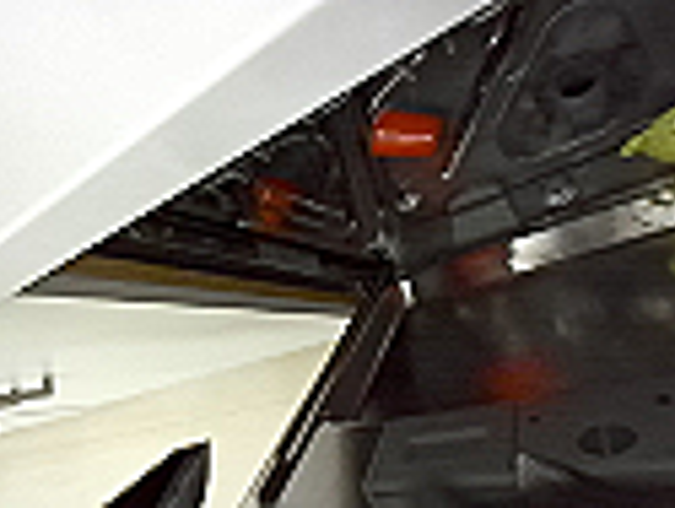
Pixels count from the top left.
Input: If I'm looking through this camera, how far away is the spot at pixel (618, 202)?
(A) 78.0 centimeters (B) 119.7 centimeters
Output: (A)
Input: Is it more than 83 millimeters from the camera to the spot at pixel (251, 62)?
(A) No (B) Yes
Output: (B)
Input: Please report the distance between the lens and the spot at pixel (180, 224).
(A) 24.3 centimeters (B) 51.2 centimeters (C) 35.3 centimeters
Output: (B)
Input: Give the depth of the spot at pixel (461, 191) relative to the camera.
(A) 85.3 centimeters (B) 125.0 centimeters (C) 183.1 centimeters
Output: (A)
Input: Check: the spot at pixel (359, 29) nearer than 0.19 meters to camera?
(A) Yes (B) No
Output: (A)
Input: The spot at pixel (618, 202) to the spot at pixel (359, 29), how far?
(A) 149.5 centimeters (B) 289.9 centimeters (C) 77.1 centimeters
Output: (C)
